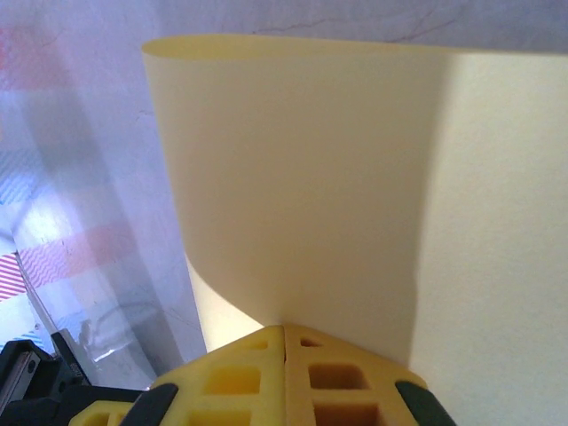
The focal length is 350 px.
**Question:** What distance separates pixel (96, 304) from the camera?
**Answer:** approximately 0.253 m

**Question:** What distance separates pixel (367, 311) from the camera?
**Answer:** approximately 0.071 m

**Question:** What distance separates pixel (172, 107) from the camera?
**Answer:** approximately 0.087 m

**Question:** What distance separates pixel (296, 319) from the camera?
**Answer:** approximately 0.085 m

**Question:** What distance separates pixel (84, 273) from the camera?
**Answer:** approximately 0.249 m

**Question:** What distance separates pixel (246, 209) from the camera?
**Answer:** approximately 0.083 m

